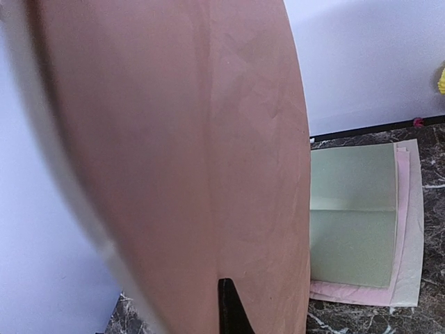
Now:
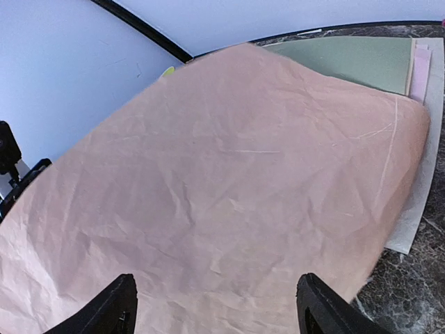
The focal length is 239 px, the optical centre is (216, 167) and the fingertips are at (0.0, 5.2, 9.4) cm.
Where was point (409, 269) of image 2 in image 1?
[420, 315]
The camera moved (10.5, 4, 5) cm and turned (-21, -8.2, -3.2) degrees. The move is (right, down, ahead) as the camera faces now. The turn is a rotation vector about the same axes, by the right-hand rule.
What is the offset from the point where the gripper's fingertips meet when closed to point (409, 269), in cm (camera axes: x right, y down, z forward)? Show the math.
Same point in image 1: (420, 315)
Lens distortion: too large to triangulate
Depth by eye ≈ 15.9 cm
Right of the camera ≈ 18.3 cm
Down from the camera ≈ 9.7 cm
Offset = (right, down, depth) − fingertips = (18.3, 9.7, 15.9) − (0.0, 5.2, 9.4) = (18.3, 4.5, 6.5) cm
Is that point where the fingertips would close? no
